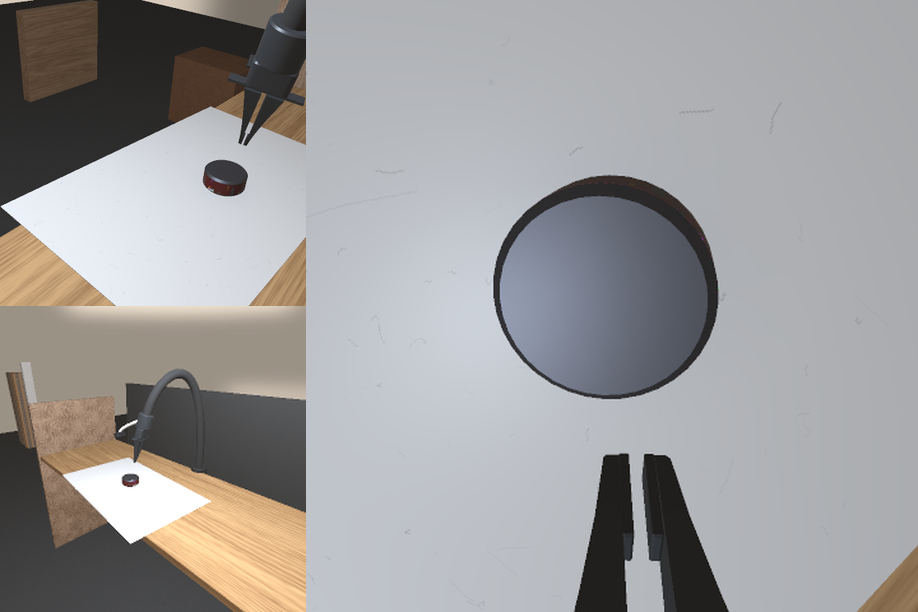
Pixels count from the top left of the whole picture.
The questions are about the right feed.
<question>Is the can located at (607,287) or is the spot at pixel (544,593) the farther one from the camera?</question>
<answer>The spot at pixel (544,593).</answer>
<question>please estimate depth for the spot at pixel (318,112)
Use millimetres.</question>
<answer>219 millimetres.</answer>
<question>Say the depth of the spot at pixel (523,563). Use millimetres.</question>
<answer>288 millimetres.</answer>
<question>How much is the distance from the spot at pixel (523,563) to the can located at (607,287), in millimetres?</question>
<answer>181 millimetres.</answer>
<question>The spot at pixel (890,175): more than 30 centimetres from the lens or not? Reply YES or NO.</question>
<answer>NO.</answer>
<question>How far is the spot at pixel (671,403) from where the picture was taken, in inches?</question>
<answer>9.7 inches.</answer>
